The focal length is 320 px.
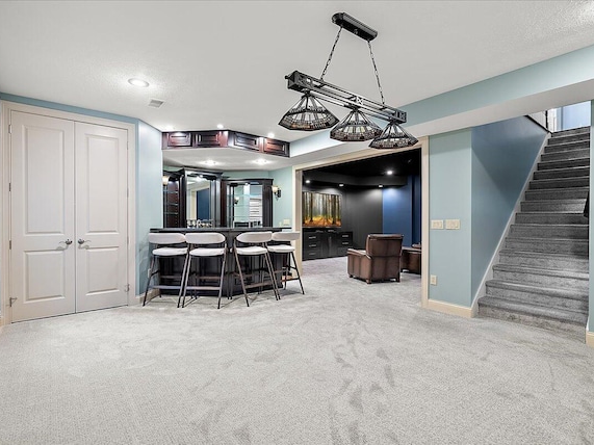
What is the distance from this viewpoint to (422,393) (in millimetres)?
2114

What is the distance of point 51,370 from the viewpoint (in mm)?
2339

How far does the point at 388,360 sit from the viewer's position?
2.62m

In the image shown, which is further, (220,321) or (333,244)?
(333,244)

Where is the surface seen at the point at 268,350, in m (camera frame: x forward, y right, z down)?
(2.76, -0.25, 1.10)

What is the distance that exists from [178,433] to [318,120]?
2161mm

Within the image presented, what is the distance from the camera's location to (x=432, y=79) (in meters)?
3.22

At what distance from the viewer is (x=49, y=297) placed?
3653 mm

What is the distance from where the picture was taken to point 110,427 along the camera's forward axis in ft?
5.59

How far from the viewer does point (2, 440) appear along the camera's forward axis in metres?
1.59

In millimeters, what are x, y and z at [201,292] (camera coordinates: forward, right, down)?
(4730, -1424, 1040)

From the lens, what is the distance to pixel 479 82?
10.6 feet

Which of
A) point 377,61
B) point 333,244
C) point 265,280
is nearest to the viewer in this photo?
point 377,61

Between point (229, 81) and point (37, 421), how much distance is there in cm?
303

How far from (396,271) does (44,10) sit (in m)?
5.81

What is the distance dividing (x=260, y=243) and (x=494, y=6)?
154 inches

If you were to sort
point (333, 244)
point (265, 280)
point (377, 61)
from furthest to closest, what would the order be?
1. point (333, 244)
2. point (265, 280)
3. point (377, 61)

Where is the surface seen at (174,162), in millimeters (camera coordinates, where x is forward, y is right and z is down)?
(6175, -2390, -1160)

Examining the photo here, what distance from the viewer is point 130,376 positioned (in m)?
2.26

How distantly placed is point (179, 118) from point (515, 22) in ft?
12.1

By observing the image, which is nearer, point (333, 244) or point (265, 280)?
point (265, 280)

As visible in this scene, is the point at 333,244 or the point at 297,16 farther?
the point at 333,244

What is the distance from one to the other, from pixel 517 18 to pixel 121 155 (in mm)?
4293
